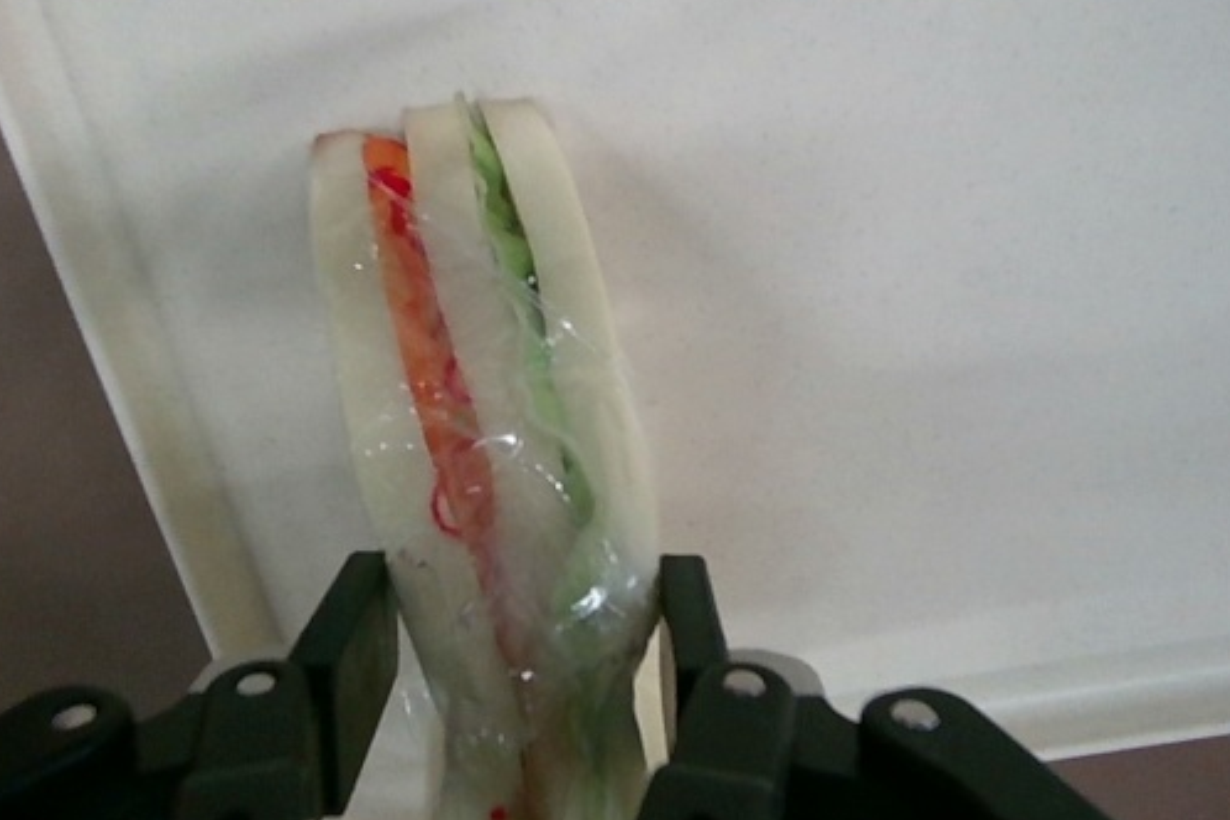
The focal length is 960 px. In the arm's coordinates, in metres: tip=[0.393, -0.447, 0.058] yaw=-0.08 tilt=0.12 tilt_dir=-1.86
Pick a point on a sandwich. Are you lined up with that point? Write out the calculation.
Sandwich: at (487, 428)
Where the gripper would land: (530, 598)
Offset right in the picture ~ -0.006 m
Offset up in the picture ~ 0.033 m
Picture right, in the arm's axes = (cos(yaw), sin(yaw)) = (cos(-0.08), sin(-0.08)) = (0.997, -0.080)
Picture up, in the arm's axes = (-sin(yaw), cos(yaw)) = (0.080, 0.997)
Move = offset right * picture right + offset up * picture up = -0.006 * (0.997, -0.080) + 0.033 * (0.080, 0.997) = (-0.003, 0.033) m
Goal = tip + move = (0.393, -0.447) + (-0.003, 0.033) = (0.390, -0.414) m
Distance to move = sqrt((-0.003)**2 + 0.033**2) = 0.033 m
Lined up (within 0.02 m)? 0.033 >= 0.02, so no
